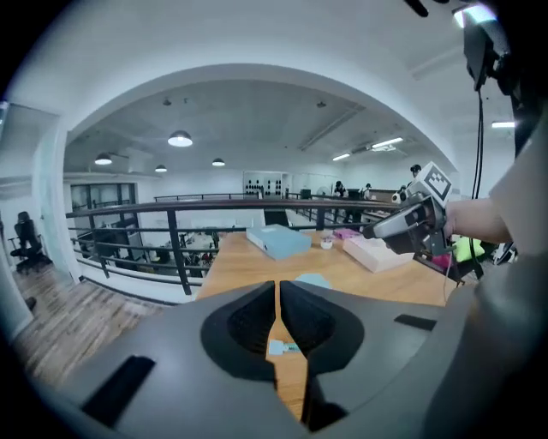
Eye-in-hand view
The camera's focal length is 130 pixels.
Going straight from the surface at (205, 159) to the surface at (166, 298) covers 6.13 m.
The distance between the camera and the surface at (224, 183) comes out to 6.16 m.
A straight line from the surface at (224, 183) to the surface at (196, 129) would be 2.87 m long.
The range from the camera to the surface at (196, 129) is 3.70 m.
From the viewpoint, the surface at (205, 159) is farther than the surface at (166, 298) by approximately 4.46 m.
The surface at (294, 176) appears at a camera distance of 6.13 m.
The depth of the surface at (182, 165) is 5.16 m.
